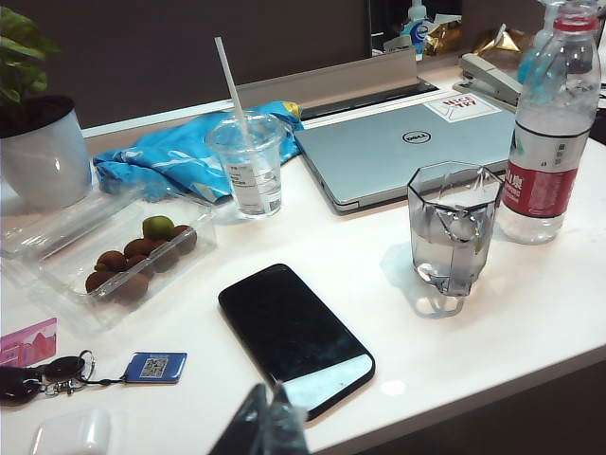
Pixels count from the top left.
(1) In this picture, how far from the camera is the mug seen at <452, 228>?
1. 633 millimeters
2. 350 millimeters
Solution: 2
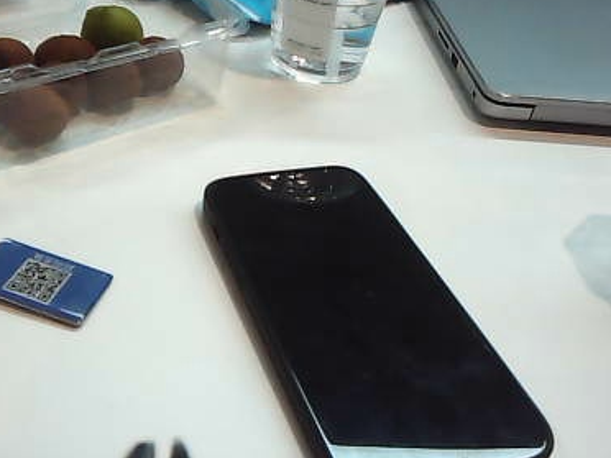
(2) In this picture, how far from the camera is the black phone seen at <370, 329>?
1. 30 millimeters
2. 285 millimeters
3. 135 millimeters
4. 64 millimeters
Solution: 2
